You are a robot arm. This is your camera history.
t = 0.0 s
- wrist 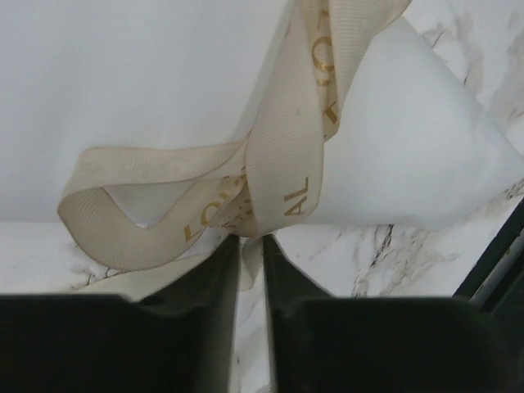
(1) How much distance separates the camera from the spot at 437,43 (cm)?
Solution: 16.0 cm or so.
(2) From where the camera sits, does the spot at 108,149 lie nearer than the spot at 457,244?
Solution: Yes.
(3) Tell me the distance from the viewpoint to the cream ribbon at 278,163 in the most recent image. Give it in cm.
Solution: It's 10.1 cm away.
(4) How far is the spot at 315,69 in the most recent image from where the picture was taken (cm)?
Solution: Maybe 9.4 cm.
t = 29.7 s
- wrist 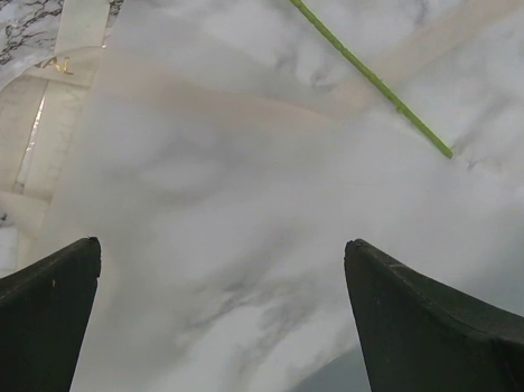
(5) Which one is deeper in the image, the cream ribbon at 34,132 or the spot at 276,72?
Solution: Probably the spot at 276,72.
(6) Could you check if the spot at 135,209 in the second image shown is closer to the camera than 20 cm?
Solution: No.
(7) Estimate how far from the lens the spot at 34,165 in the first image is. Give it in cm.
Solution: Somewhere near 9.8 cm.
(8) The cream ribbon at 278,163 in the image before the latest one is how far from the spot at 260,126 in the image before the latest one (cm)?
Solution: I get 1.3 cm.
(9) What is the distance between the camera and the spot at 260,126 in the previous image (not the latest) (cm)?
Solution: 10.1 cm from the camera.
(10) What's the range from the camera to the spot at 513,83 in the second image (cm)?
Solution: The camera is 34.7 cm from the spot at 513,83 in the second image.
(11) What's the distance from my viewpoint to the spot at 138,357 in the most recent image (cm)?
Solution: Approximately 30.3 cm.
